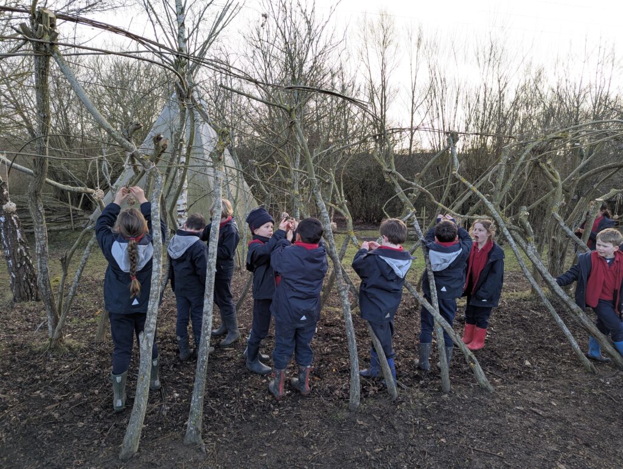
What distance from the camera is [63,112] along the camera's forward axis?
28.8 feet

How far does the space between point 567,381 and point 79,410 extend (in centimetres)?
361

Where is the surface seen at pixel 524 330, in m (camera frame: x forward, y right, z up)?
(4.25, 2.27, -1.02)

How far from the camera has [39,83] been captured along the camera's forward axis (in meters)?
2.72

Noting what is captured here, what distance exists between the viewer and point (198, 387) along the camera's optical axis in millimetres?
2373

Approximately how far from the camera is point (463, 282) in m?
3.29

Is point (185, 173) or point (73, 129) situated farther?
point (73, 129)

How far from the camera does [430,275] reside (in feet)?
10.2

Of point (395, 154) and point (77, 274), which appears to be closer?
point (77, 274)

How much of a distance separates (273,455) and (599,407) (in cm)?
228

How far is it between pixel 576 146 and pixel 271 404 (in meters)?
3.22

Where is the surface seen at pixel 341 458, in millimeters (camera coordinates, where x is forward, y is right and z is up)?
(2303, 173, -1289)

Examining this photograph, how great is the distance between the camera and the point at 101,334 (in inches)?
145

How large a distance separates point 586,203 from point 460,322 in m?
2.31

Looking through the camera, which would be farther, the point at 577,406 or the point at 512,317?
the point at 512,317

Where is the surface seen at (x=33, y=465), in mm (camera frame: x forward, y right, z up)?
(2236, -1556, -1289)

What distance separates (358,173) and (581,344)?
1101 cm

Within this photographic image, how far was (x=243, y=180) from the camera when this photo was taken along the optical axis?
5449mm

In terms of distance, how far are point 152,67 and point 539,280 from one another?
7.33 m

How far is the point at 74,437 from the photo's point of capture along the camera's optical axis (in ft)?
8.02

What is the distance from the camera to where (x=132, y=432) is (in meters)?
2.22

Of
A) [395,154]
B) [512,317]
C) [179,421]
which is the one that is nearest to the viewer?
[179,421]

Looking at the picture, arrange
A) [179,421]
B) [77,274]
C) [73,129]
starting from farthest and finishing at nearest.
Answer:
[73,129]
[77,274]
[179,421]
